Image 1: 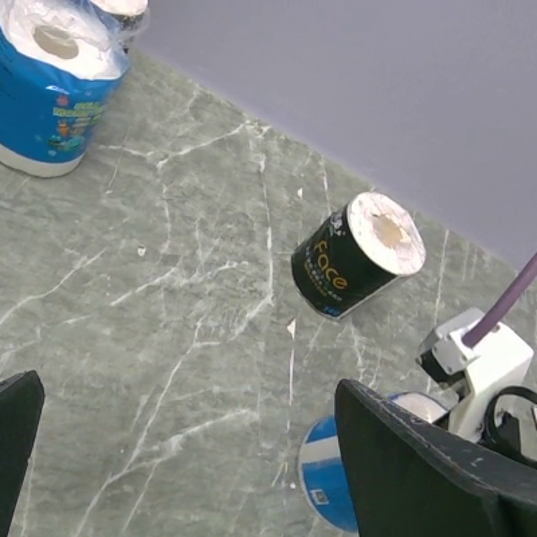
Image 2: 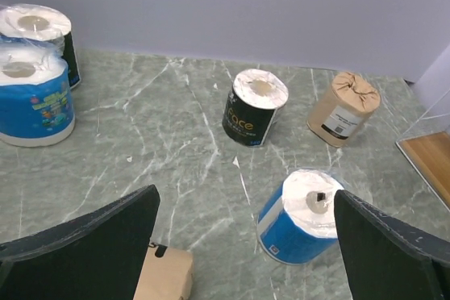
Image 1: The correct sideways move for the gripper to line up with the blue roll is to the left.
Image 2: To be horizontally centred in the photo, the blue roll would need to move left.
